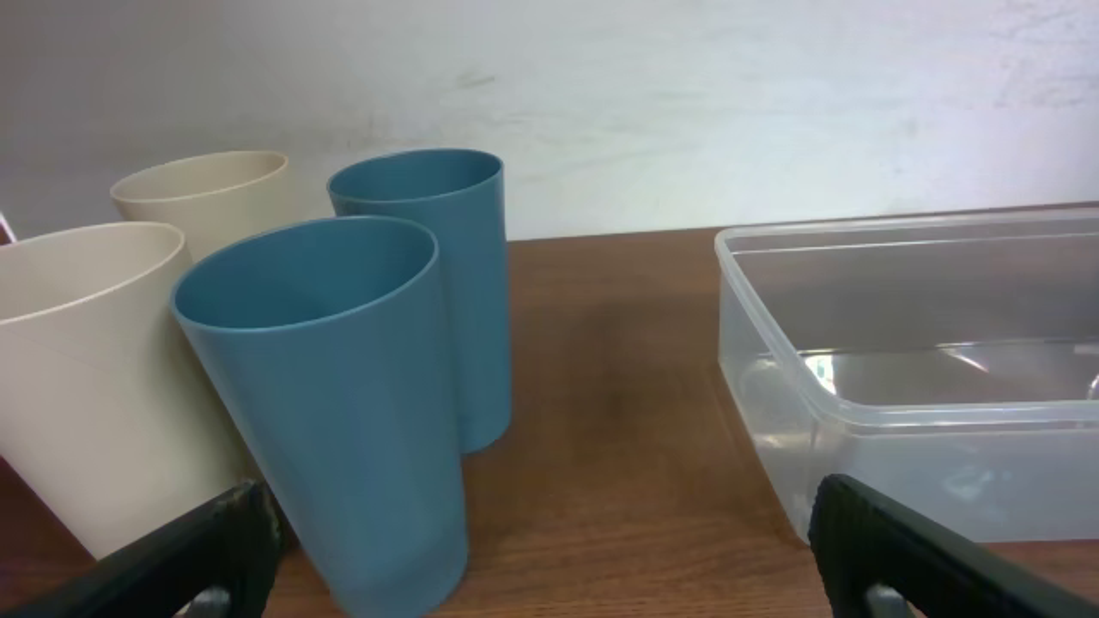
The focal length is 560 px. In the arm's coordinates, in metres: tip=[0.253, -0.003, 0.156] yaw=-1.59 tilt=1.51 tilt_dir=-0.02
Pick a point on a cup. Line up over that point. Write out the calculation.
Cup: pixel (115, 428)
Going straight down, the gripper lands: below the picture
Gap right in the picture ~ -0.179 m
Gap up in the picture ~ 0.104 m
Picture right, in the arm's axes = (cos(yaw), sin(yaw)) = (cos(-1.59), sin(-1.59)) = (-0.019, -1.000)
Picture up, in the arm's axes = (-sin(yaw), cos(yaw)) = (1.000, -0.019)
Move = gap right * picture right + gap up * picture up = -0.179 * (-0.019, -1.000) + 0.104 * (1.000, -0.019) = (0.107, 0.177) m
Goal = tip + move = (0.253, -0.003) + (0.107, 0.177) = (0.360, 0.174) m
Length of the move = sqrt(0.107**2 + 0.177**2) = 0.207 m
Lined up to begin with (within 0.02 m)? 0.207 >= 0.02, so no
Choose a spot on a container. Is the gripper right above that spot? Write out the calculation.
Container: pixel (910, 325)
Going straight down, the gripper lands: below the picture
Gap right in the picture ~ 0.251 m
Gap up in the picture ~ 0.273 m
Picture right, in the arm's axes = (cos(yaw), sin(yaw)) = (cos(-1.59), sin(-1.59)) = (-0.019, -1.000)
Picture up, in the arm's axes = (-sin(yaw), cos(yaw)) = (1.000, -0.019)
Move = gap right * picture right + gap up * picture up = 0.251 * (-0.019, -1.000) + 0.273 * (1.000, -0.019) = (0.268, -0.256) m
Goal = tip + move = (0.253, -0.003) + (0.268, -0.256) = (0.521, -0.259) m
Length of the move = sqrt(0.268**2 + (-0.256)**2) = 0.371 m
Lined up (within 0.02 m)? 0.371 >= 0.02, so no
